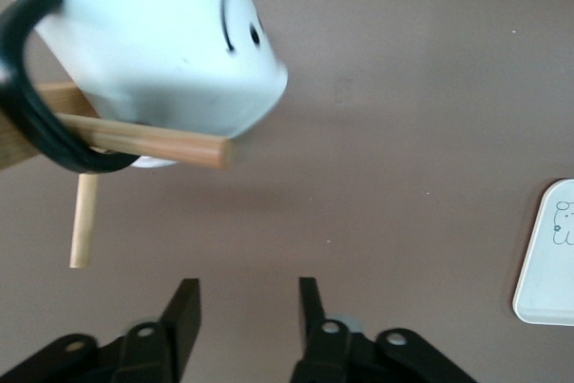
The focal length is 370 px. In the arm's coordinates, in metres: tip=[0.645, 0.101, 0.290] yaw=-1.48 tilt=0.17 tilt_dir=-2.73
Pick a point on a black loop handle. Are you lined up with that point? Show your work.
Black loop handle: pixel (15, 95)
Spot straight below the gripper: (251, 150)
Offset right in the image ≈ -0.062 m
Offset up in the image ≈ 0.095 m
Image right, in the arm's axes = (cos(yaw), sin(yaw)) = (cos(-1.48), sin(-1.48)) = (0.091, -0.996)
Image up, in the arm's axes = (-sin(yaw), cos(yaw)) = (0.996, 0.091)
Move = offset right × image right + offset up × image up = -0.062 × (0.091, -0.996) + 0.095 × (0.996, 0.091) = (0.089, 0.070) m
Goal = tip + move = (0.645, 0.101) + (0.089, 0.070) = (0.734, 0.171) m
Length of the move = √(0.089² + 0.070²) = 0.113 m
Lined up (within 0.02 m)? 0.113 ≥ 0.02, so no
